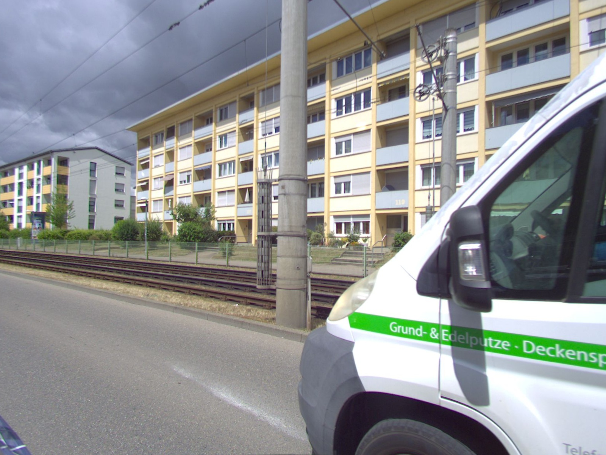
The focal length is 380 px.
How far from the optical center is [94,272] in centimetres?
1574

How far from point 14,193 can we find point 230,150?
52427 millimetres

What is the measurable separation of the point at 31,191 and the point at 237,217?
46.1 metres

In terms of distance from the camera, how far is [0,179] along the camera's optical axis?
67323 mm

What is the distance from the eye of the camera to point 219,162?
35285 mm

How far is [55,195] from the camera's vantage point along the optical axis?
4822 centimetres

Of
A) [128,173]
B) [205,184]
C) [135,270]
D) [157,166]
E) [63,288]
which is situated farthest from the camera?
[128,173]

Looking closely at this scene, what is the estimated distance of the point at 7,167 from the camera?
65.1 metres

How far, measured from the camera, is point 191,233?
2934 cm

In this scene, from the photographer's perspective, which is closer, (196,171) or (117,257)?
(117,257)

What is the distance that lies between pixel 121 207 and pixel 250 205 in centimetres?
4032

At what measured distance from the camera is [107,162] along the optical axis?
6012 centimetres

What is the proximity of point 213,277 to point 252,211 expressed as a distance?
56.6 ft

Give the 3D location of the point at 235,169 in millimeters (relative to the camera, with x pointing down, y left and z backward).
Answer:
(-4999, 6216, -33196)

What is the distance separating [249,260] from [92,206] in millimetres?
48447

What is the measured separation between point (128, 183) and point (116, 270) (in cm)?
5284

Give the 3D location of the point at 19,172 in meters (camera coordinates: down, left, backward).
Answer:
(-9.02, 48.62, -61.95)

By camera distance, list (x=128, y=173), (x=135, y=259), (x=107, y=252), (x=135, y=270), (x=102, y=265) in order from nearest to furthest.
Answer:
(x=135, y=270), (x=102, y=265), (x=135, y=259), (x=107, y=252), (x=128, y=173)

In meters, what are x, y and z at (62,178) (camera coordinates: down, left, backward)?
(-7.07, 36.21, -54.75)

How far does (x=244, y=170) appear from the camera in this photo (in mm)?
33281

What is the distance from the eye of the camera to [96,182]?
5864 cm

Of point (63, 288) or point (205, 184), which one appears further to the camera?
point (205, 184)

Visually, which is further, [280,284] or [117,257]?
[117,257]
